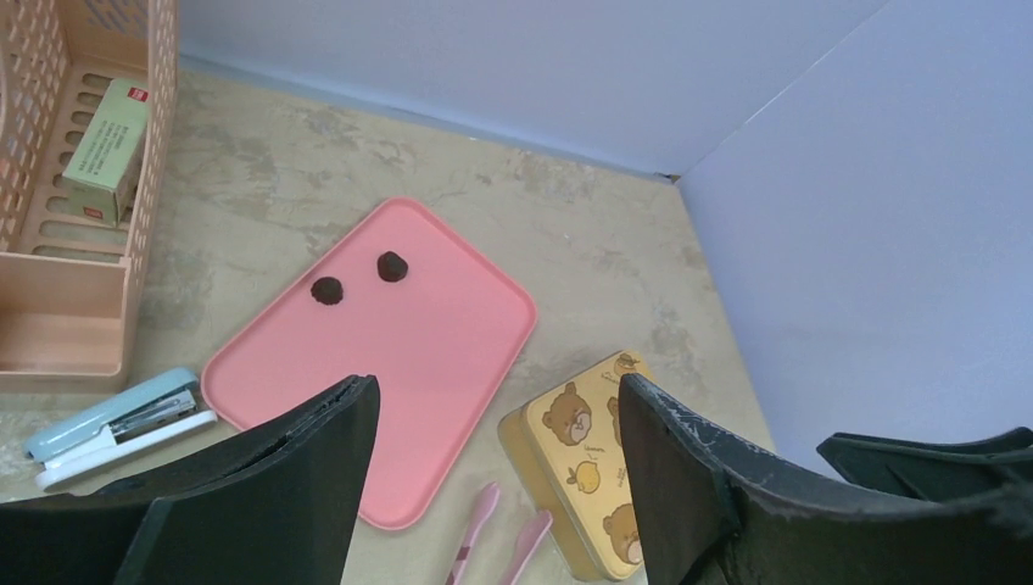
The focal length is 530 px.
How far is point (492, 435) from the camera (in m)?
0.54
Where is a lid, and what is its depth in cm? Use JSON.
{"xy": [571, 417], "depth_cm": 52.4}
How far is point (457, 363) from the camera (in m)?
0.55
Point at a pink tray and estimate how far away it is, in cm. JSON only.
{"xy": [428, 332], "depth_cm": 54.9}
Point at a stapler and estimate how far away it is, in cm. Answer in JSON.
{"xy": [149, 414], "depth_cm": 37.7}
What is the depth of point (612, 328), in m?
0.69
